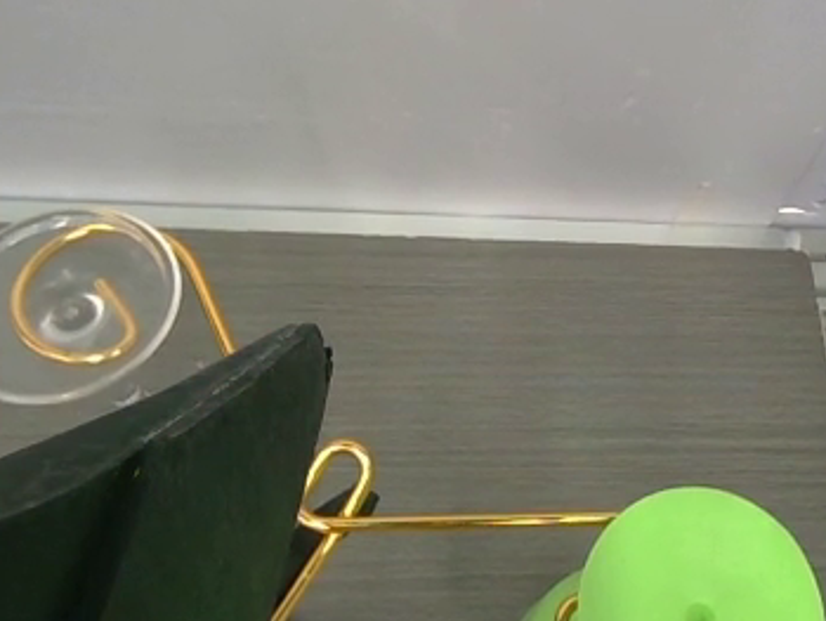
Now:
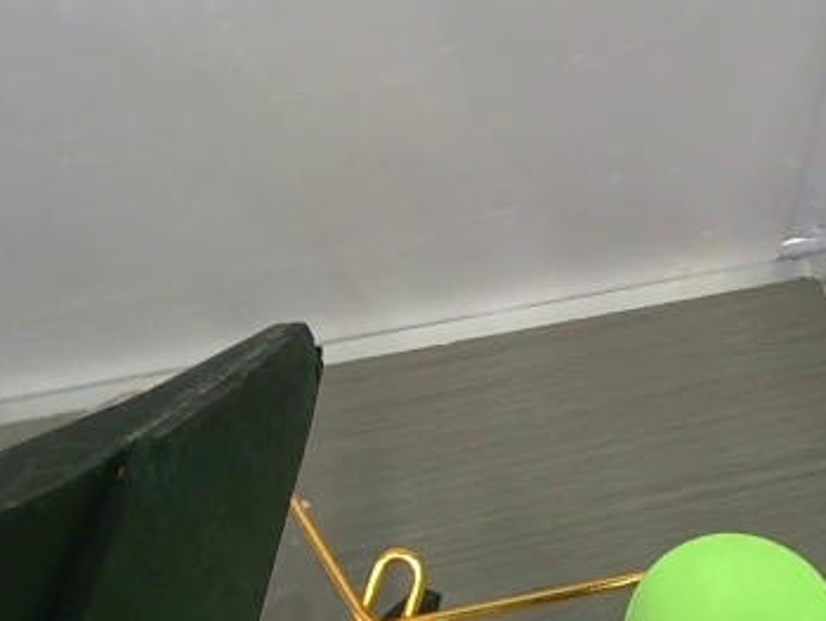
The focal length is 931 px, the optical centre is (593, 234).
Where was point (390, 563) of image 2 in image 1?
[335, 453]
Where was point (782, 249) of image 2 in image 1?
[777, 216]
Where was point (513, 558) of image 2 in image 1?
[440, 471]
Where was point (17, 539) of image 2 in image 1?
on the gripper
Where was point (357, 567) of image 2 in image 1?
hidden
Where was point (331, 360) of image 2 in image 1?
[287, 229]
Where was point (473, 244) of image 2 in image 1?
[463, 139]
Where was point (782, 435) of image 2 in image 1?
[739, 403]
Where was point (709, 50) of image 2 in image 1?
out of view
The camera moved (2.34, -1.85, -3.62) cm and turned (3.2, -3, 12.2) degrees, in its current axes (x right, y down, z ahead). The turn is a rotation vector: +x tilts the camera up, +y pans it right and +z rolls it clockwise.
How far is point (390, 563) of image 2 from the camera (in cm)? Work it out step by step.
Same point in image 1: (335, 453)
Lens distortion: small
Corrected for the turn = (335, 453) rotated by (-3.2, 3, -12.2) degrees = (440, 550)
Disparity in x = 440 - 390 = 50 px
Pixels from centre = 440 - 593 = -153 px
Depth = (focal length * move right - pixels from centre * move ahead) / disparity = (931 * 2.34 - (-153) * (-3.62)) / 50 = (2178.54 - 553.86) / 50 = 1624.68 / 50 = 32.5 cm
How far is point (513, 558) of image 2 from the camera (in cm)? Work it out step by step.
Same point in image 1: (440, 471)
Lens distortion: small
Corrected for the turn = (440, 471) rotated by (-3.2, 3, -12.2) degrees = (547, 548)
Disparity in x = 547 - 513 = 34 px
Pixels from centre = 547 - 593 = -46 px
Depth = (focal length * move right - pixels from centre * move ahead) / disparity = (931 * 2.34 - (-46) * (-3.62)) / 34 = (2178.54 - 166.52) / 34 = 2012.02 / 34 = 59.2 cm
